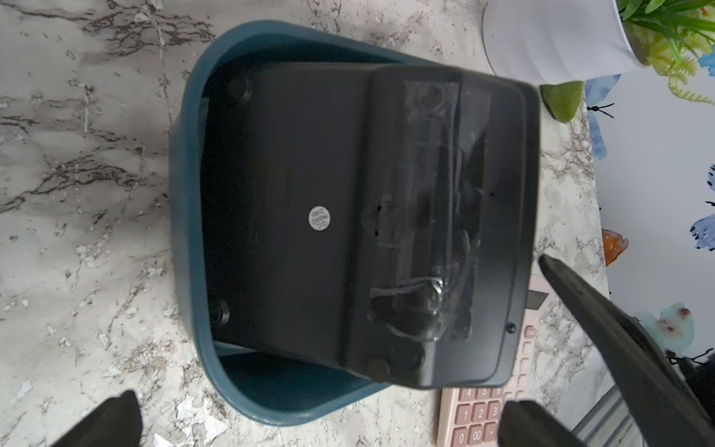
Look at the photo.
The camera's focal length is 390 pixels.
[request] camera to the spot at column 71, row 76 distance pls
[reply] 16 cm
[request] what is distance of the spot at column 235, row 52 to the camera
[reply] 15 cm
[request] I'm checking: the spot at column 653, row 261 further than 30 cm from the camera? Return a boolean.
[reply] true
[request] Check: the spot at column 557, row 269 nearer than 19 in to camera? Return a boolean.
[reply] true
